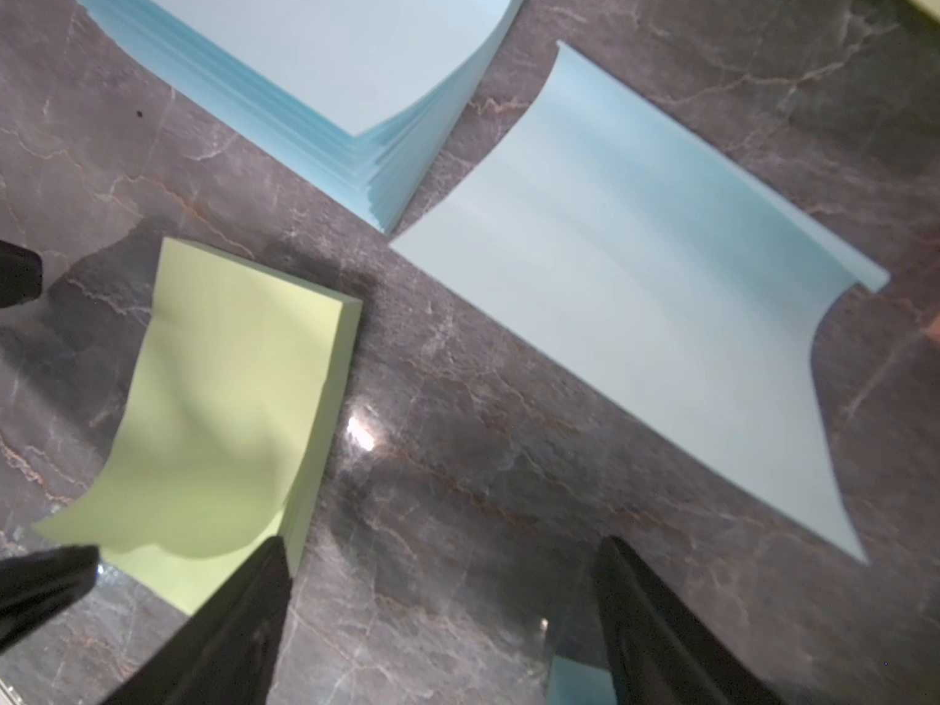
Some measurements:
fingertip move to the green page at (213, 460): left 56 mm, then up 14 mm, then forward 15 mm
